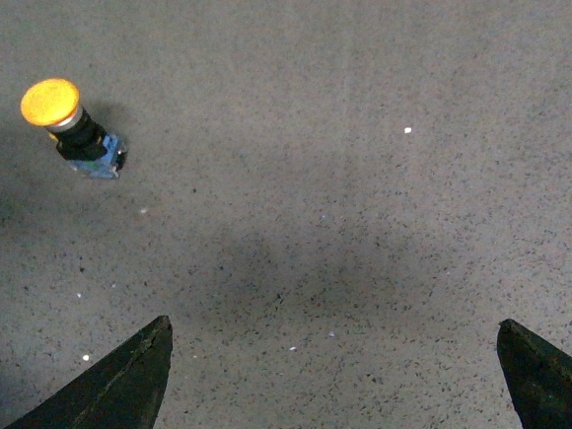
Question: is the gripper right of the yellow button at [49, 103]
Reply YES or NO.
Answer: YES

Question: In image space from the wrist cam, does the gripper go up or down toward the yellow button at [49, 103]?
Answer: up

Question: How much does the wrist need to advance for the fingertips to be even with the yellow button at [49, 103]?
Answer: 0.187 meters

